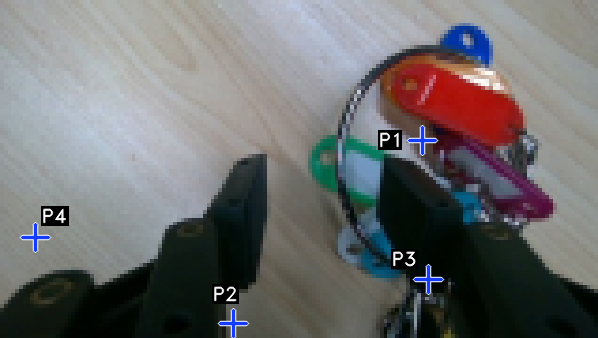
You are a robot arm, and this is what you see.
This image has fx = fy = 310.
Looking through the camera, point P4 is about 4 in away.
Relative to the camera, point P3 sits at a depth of 3 in.
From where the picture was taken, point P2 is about 5 in away.
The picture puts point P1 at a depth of 5 in.
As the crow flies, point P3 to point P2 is 3 in.
